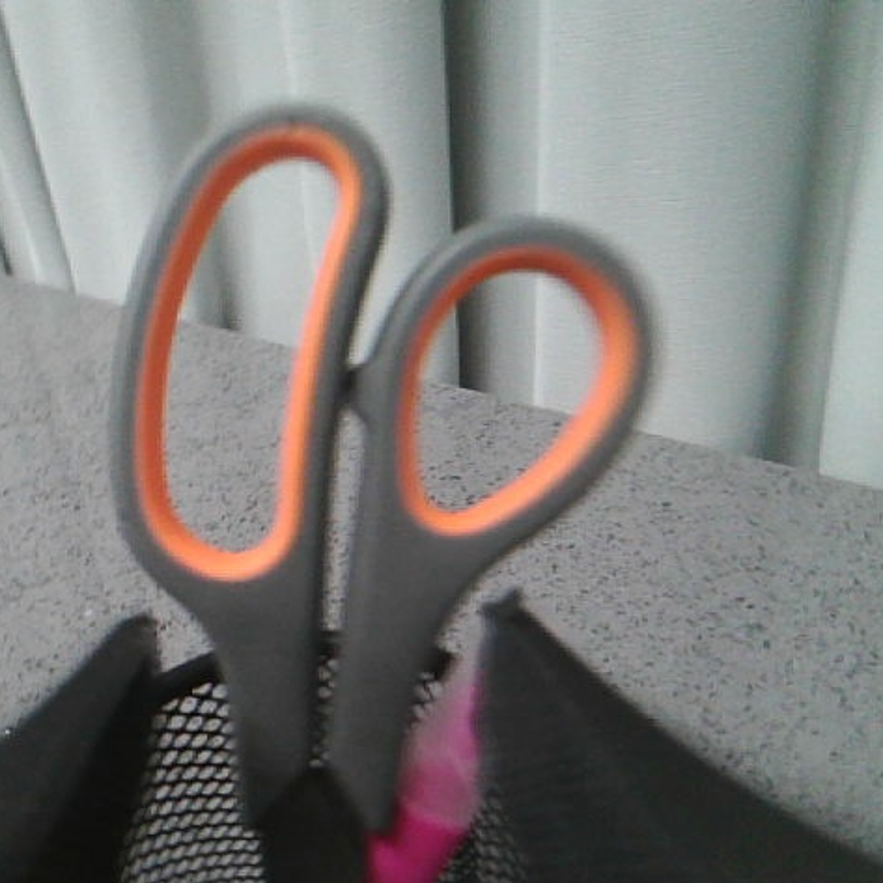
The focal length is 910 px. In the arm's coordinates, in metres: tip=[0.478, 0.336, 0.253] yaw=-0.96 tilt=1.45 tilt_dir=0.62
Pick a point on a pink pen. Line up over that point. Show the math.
Pink pen: at (437, 783)
Where the gripper would land: (331, 677)
Offset right in the image ≈ 0.013 m
Offset up in the image ≈ 0.017 m (measured in the arm's xy plane; from this camera angle, the point appears below the landing spot)
Image right, in the arm's axes = (cos(yaw), sin(yaw)) = (cos(-0.96), sin(-0.96)) = (0.574, -0.819)
Image up, in the arm's axes = (-sin(yaw), cos(yaw)) = (0.819, 0.574)
Move = offset right × image right + offset up × image up = 0.013 × (0.574, -0.819) + 0.017 × (0.819, 0.574) = (0.021, -0.001) m
Target = tip + move = (0.478, 0.336) + (0.021, -0.001) = (0.499, 0.335) m
Distance to move = √(0.021² + (-0.001)²) = 0.021 m
Already lined up (within 0.02 m)? 0.021 ≥ 0.02, so no
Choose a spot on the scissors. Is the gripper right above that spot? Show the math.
Scissors: at (420, 551)
Where the gripper would land: (331, 677)
Offset right in the image ≈ 0.014 m
Offset up in the image ≈ -0.003 m
Image right, in the arm's axes = (cos(yaw), sin(yaw)) = (cos(-0.96), sin(-0.96)) = (0.574, -0.819)
Image up, in the arm's axes = (-sin(yaw), cos(yaw)) = (0.819, 0.574)
Move = offset right × image right + offset up × image up = 0.014 × (0.574, -0.819) + (-0.003) × (0.819, 0.574) = (0.006, -0.013) m
Target = tip + move = (0.478, 0.336) + (0.006, -0.013) = (0.484, 0.323) m
Distance to move = √(0.006² + (-0.013)²) = 0.014 m
Lined up (within 0.02 m)? 0.014 < 0.02, so yes
